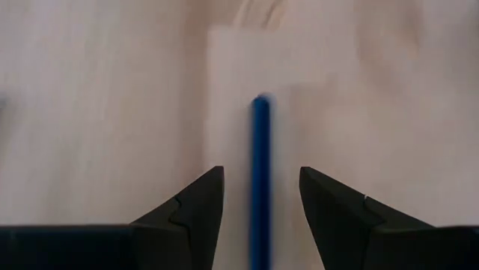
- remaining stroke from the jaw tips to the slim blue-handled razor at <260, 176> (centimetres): 1.4
